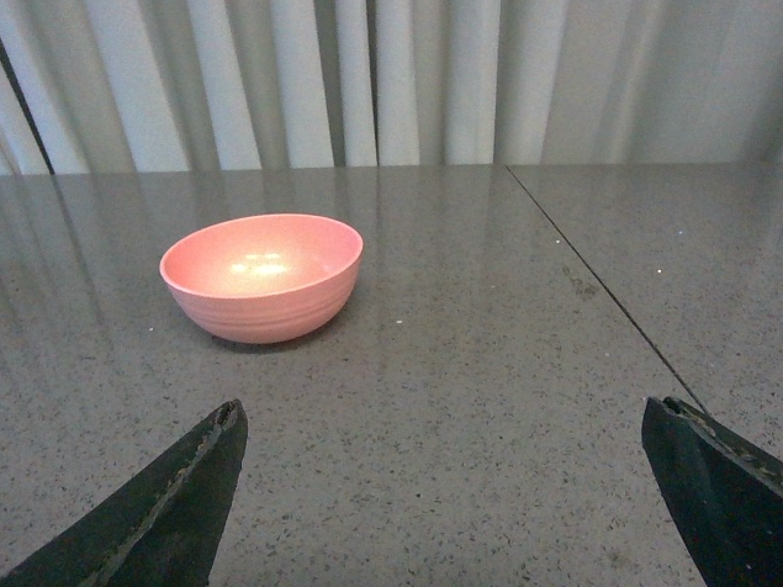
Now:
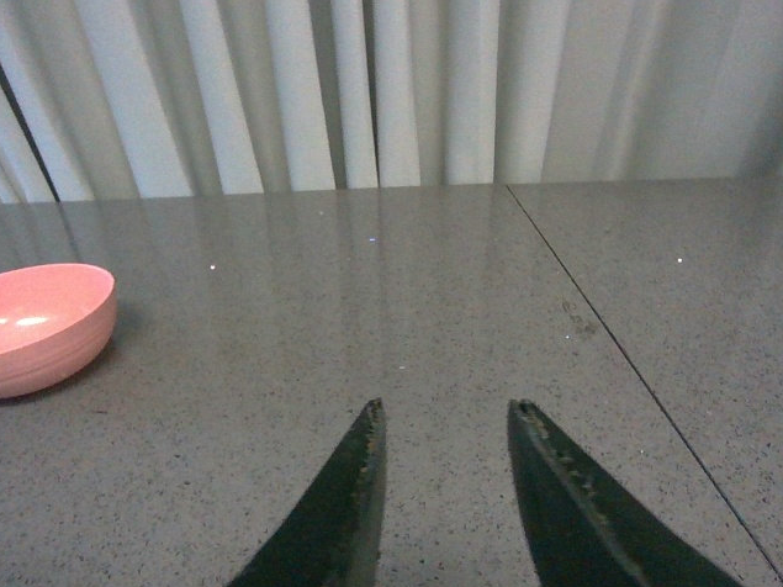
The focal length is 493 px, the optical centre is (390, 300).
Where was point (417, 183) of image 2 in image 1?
[416, 162]
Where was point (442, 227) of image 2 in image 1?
[441, 201]
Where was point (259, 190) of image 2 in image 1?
[257, 167]
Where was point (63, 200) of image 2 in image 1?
[58, 173]
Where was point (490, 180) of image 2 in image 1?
[489, 161]
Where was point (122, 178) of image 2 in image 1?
[119, 153]
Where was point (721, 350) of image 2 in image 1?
[724, 311]
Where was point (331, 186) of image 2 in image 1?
[329, 164]
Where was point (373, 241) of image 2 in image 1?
[371, 211]
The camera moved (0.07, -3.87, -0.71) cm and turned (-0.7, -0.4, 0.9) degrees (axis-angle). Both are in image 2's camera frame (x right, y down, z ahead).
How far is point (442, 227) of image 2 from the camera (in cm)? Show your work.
Match in image 1: (441, 201)
Lens distortion: small
With the camera's turn undone = (441, 201) rotated by (0.7, 0.4, -0.9) degrees = (443, 194)
Parallax in y = 194 - 227 = -33 px
Pixels from centre = 194 - 300 = -106 px
Depth = (focal length * move down - pixels from centre * move ahead) / parallax = (493 * (-3.87) - (-106) * (-0.71)) / (-33) = (-1907.91 - 75.26) / (-33) = -1983.17 / (-33) = 60.1 cm
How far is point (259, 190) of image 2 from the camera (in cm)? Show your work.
Match in image 1: (257, 167)
Lens distortion: small
With the camera's turn undone = (257, 167) rotated by (0.7, 0.4, -0.9) degrees = (258, 163)
Parallax in y = 163 - 190 = -27 px
Pixels from centre = 163 - 300 = -137 px
Depth = (focal length * move down - pixels from centre * move ahead) / parallax = (493 * (-3.87) - (-137) * (-0.71)) / (-27) = (-1907.91 - 97.27) / (-27) = -2005.18 / (-27) = 74.3 cm
